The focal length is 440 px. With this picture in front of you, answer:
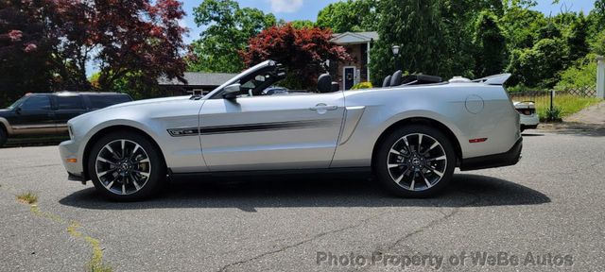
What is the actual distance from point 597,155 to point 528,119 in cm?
524

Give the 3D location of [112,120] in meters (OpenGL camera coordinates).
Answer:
(-1.92, 0.16, -4.44)

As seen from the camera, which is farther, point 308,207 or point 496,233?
point 308,207

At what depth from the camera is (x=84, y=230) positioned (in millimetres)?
3551

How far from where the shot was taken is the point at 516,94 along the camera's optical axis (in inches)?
799

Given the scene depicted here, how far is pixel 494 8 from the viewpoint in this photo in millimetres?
19609

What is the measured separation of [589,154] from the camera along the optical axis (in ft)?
23.5

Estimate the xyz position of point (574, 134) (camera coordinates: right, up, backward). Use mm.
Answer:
(7363, 38, -11953)

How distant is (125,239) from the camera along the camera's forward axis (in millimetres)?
3316

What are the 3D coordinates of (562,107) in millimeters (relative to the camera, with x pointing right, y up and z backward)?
(11400, 1262, -19312)

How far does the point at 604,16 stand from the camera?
1731cm

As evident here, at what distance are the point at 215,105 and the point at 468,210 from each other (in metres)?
2.60

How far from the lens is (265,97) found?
4.48 metres

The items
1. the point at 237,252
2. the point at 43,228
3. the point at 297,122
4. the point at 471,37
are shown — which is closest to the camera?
the point at 237,252

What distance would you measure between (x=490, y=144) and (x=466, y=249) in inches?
68.0

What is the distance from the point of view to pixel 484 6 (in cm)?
1938

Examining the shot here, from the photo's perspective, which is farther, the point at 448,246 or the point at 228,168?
the point at 228,168

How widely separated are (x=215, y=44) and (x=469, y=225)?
52256 mm

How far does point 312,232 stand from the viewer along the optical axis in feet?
11.1

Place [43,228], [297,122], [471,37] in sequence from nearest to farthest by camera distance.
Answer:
[43,228] → [297,122] → [471,37]

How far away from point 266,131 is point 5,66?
1693cm

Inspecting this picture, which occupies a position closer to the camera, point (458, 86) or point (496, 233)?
point (496, 233)

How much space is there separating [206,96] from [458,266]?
2943mm
